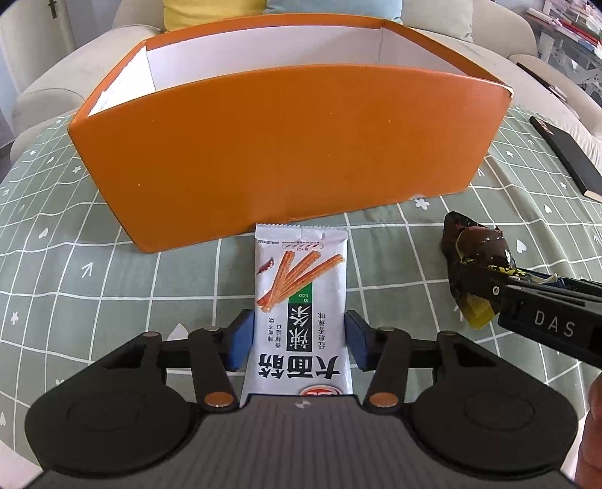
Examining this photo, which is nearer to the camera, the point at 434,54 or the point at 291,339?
the point at 291,339

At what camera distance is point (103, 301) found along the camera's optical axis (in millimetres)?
163

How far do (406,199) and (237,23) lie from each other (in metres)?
0.255

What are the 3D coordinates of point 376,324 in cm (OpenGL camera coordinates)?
(4.5, -4.5, -16.2)

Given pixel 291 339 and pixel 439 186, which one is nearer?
pixel 291 339

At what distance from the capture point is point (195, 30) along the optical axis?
214 millimetres

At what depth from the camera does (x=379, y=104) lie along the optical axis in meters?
0.134

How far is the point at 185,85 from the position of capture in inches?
3.96

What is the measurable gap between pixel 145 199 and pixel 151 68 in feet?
0.678

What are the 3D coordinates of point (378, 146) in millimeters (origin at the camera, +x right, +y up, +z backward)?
(47, 65, -161)

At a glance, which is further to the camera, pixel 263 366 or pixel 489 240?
pixel 489 240

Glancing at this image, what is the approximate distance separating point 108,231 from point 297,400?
21.9 cm

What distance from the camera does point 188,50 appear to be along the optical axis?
229mm

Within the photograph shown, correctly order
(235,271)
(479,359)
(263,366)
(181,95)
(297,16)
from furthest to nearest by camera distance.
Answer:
1. (297,16)
2. (235,271)
3. (263,366)
4. (181,95)
5. (479,359)

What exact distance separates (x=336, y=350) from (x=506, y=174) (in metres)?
0.274

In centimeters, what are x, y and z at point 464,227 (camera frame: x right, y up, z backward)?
(11.8, 1.7, -18.0)

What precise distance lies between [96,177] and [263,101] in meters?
0.100

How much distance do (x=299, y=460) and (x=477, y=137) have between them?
0.226 metres

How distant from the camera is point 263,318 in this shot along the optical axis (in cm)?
14.4

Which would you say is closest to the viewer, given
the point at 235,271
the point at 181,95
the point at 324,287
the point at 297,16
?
the point at 181,95

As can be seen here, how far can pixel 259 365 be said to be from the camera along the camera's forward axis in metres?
0.132

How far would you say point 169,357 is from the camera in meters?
0.086

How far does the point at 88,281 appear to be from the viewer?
17.0cm
